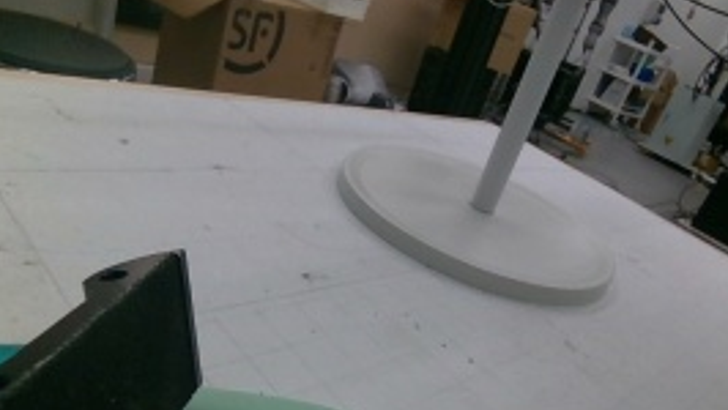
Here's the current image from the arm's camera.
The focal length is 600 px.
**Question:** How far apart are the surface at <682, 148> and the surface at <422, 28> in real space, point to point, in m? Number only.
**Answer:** 2.22

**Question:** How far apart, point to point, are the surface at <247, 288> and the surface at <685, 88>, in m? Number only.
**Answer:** 4.57

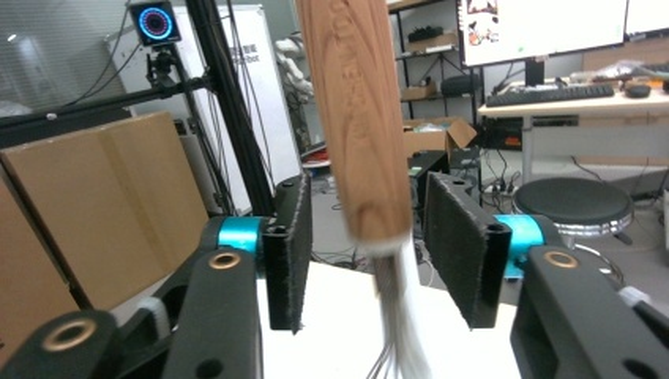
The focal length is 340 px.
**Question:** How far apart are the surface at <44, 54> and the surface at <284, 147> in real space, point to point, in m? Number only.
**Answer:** 1.58

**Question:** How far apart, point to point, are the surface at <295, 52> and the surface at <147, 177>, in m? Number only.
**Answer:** 1.50

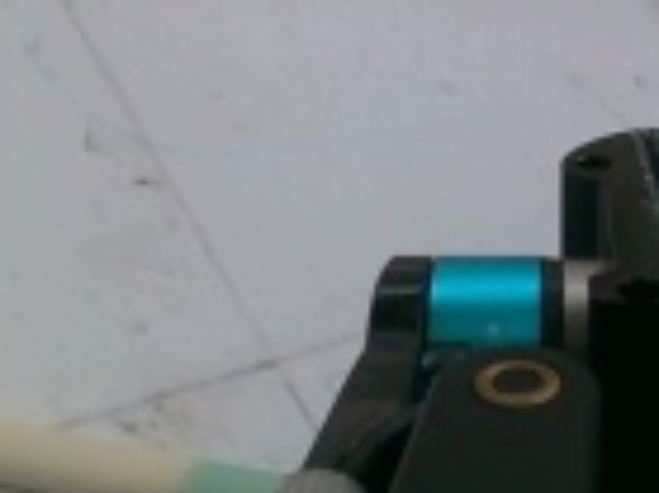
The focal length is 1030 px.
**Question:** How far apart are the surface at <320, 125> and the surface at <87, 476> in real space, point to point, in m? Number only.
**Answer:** 0.10

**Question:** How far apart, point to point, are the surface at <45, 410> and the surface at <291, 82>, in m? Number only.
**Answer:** 0.10

